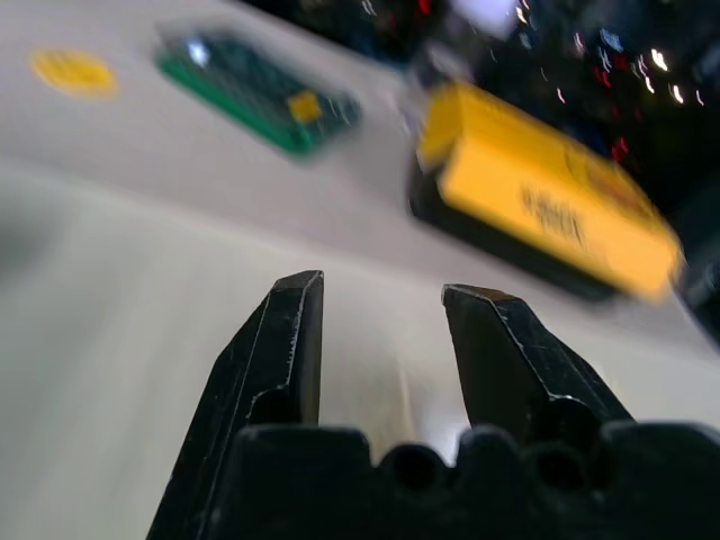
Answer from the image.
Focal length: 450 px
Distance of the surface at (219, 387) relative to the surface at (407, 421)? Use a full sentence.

As the crow flies, the surface at (407, 421) to the surface at (219, 387) is 16 cm.

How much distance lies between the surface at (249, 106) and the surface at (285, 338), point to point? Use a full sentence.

The actual distance between the surface at (249, 106) and the surface at (285, 338) is close to 30 cm.

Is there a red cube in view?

no

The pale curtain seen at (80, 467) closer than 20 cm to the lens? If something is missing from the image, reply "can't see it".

can't see it

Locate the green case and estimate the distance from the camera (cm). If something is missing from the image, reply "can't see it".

(260, 91), 34 cm

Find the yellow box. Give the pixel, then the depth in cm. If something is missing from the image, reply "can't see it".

(540, 207), 30 cm

